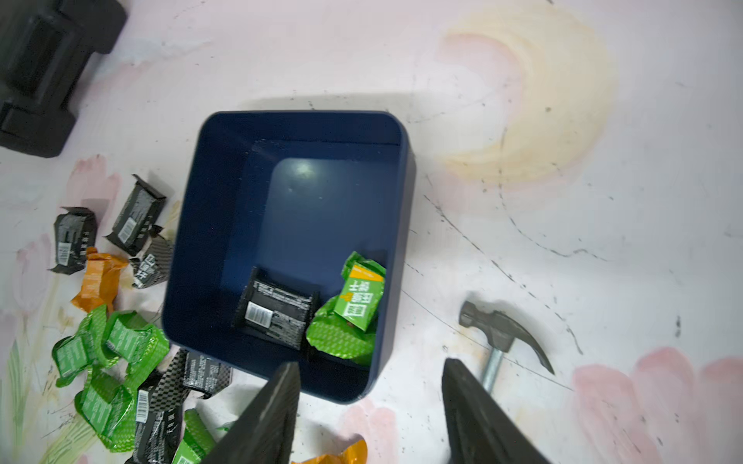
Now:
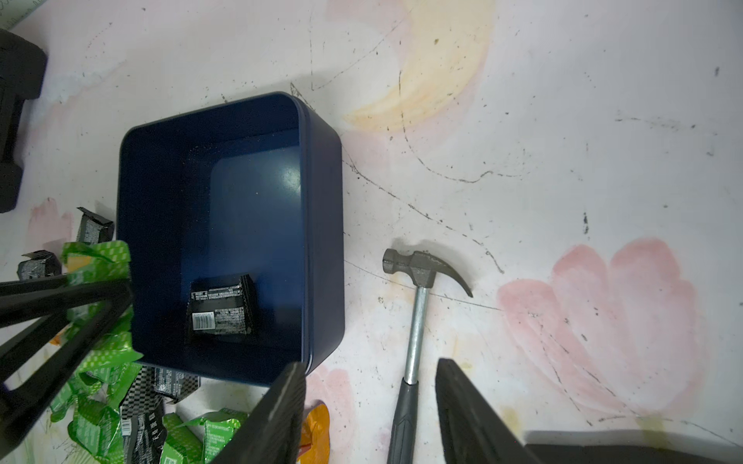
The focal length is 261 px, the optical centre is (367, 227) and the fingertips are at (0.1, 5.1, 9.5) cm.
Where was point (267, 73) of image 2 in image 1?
[362, 93]
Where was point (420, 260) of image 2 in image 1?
[501, 322]
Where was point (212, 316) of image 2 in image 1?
[269, 315]
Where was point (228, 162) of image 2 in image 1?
[296, 162]
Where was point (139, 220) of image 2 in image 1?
[201, 202]
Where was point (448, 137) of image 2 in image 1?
[546, 205]
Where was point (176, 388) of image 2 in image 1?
[209, 382]
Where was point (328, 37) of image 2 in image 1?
[434, 76]
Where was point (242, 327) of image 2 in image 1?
[298, 342]
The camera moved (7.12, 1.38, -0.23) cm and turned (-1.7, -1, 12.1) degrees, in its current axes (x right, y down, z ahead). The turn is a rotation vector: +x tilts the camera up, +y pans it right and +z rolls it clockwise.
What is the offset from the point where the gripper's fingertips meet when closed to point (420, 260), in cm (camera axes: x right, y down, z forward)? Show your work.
Match in image 1: (501, 322)
Lens distortion: small
Without the rotation = (501, 322) rotated by (1.7, 1, -12.1) degrees = (522, 284)
Parallax in x = 522 - 420 = 102 px
Pixels from centre = 522 - 367 = 155 px
Depth = (focal length * move right - pixels from centre * move ahead) / parallax = (261 * 7.12 - 155 * (-0.23)) / 102 = (1858.32 - (-35.65)) / 102 = 1893.97 / 102 = 18.6 cm
Right of the camera: about 3.7 cm
Down from the camera: about 2.1 cm
From the fingertips = (right, down, depth) - fingertips = (3.7, 2.1, 18.6) - (0.1, 5.1, 9.5) = (3.6, -3.0, 9.1) cm
Between the fingers? no
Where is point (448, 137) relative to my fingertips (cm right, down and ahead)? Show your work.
Match in image 1: (546, 205)
Lens distortion: small
Without the rotation = (546, 205) rotated by (1.7, 1, -12.1) degrees = (544, 159)
Parallax in x = 544 - 448 = 96 px
Pixels from centre = 544 - 367 = 177 px
Depth = (focal length * move right - pixels from centre * move ahead) / parallax = (261 * 7.12 - 177 * (-0.23)) / 96 = (1858.32 - (-40.71)) / 96 = 1899.03 / 96 = 19.8 cm
Right of the camera: about 6.1 cm
Down from the camera: about -6.4 cm
From the fingertips = (right, down, depth) - fingertips = (6.1, -6.4, 19.8) - (0.1, 5.1, 9.5) = (6.0, -11.5, 10.3) cm
Between the fingers? no
